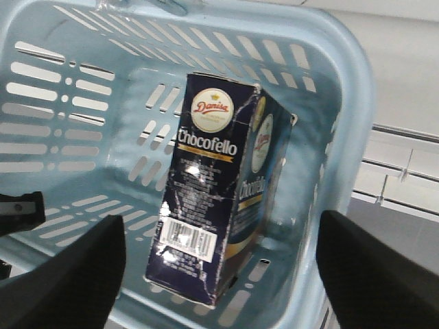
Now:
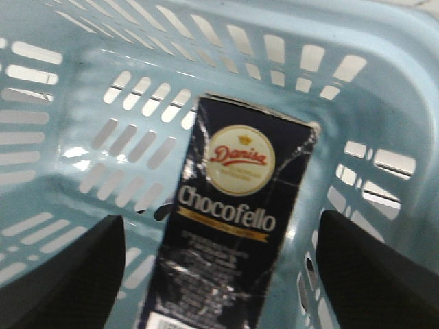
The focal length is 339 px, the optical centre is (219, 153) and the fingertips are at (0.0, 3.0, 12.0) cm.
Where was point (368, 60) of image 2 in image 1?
[302, 47]
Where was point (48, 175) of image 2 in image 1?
[105, 167]
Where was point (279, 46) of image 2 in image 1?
[251, 44]
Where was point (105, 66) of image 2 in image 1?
[146, 80]
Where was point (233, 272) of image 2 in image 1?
[212, 183]
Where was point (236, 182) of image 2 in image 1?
[210, 123]
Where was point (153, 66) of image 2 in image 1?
[181, 78]
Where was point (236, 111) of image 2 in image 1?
[210, 80]
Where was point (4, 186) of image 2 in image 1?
[73, 172]
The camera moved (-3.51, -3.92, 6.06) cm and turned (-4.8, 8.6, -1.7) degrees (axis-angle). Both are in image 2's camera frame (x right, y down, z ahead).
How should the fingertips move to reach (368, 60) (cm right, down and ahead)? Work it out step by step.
Match in image 1: (302, 47)
Lens distortion: small
With the camera's turn undone = (302, 47) rotated by (4.8, -8.6, 1.7) degrees = (255, 20)
Shift in x = 255 − 368 = -113 px
Pixels from centre = 255 − 219 = 36 px
Depth = (focal length × move right − pixels from centre × move ahead) ÷ shift = (339 × (-3.51) − 36 × 6.06) ÷ (-113) = (-1189.89 − 218.16) ÷ (-113) = -1408.05 ÷ (-113) = 12.5 cm
Right of the camera = (x − centre x) × depth ÷ focal length = (368 − 219) × 12.5 ÷ 339 = 5.5 cm
Down from the camera = (y − centre y) × depth ÷ focal length = (60 − 153) × 12.5 ÷ 339 = -3.4 cm
Offset = (right, down, depth) − fingertips = (5.5, -3.4, 12.5) − (0.0, 3.0, 12.0) = (5.5, -6.4, 0.5) cm
Would the fingertips close on that exact spot? no
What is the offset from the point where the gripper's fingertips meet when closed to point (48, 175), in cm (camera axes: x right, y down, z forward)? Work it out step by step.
Match in image 1: (105, 167)
Lens distortion: small
With the camera's turn undone = (105, 167) rotated by (4.8, -8.6, 1.7) degrees = (45, 134)
Shift in y = 134 − 175 = -41 px
Pixels from centre = 134 − 153 = -19 px
Depth = (focal length × move down − pixels from centre × move ahead) ÷ shift = (339 × (-3.92) − (-19) × 6.06) ÷ (-41) = (-1328.88 − (-115.14)) ÷ (-41) = -1213.74 ÷ (-41) = 29.6 cm
Right of the camera = (x − centre x) × depth ÷ focal length = (48 − 219) × 29.6 ÷ 339 = -14.9 cm
Down from the camera = (y − centre y) × depth ÷ focal length = (175 − 153) × 29.6 ÷ 339 = 1.9 cm
Offset = (right, down, depth) − fingertips = (-14.9, 1.9, 29.6) − (0.0, 3.0, 12.0) = (-14.9, -1.1, 17.6) cm
Would the fingertips close on that exact spot? no
